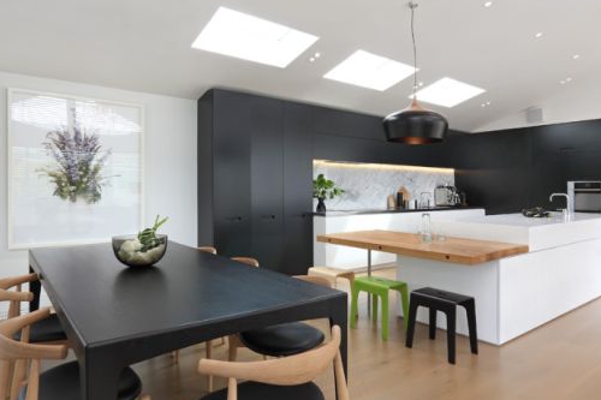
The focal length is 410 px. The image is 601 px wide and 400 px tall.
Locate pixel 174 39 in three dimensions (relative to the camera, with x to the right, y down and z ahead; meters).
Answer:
(-1.17, -1.50, 3.86)

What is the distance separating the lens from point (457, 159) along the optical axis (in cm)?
800

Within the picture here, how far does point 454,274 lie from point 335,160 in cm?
296

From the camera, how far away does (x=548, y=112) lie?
6.99 m

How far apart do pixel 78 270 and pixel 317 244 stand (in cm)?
367

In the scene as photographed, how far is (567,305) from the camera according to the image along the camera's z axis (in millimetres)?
3983

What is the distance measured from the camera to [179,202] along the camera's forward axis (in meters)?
5.16

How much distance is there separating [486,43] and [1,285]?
5.15m

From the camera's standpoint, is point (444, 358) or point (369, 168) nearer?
point (444, 358)

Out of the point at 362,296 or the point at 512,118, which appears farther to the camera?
the point at 512,118

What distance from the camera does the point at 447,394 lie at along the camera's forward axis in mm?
2412

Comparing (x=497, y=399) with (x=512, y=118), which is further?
(x=512, y=118)

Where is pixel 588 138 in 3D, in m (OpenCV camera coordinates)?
(4.59, -0.98, 6.40)

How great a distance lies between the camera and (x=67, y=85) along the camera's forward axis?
14.5 ft

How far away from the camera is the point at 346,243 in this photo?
12.3ft

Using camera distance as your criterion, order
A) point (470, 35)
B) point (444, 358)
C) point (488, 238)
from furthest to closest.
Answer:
1. point (470, 35)
2. point (488, 238)
3. point (444, 358)

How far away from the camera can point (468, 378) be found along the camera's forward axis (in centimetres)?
261

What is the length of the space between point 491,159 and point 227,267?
21.9 feet

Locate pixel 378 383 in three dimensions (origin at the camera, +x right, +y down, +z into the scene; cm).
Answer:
(49, 116, 257)

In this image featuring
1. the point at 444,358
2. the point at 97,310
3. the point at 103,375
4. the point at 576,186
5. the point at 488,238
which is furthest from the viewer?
the point at 576,186

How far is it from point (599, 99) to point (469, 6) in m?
3.99

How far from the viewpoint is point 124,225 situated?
4.76 m

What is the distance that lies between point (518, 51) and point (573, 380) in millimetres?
4075
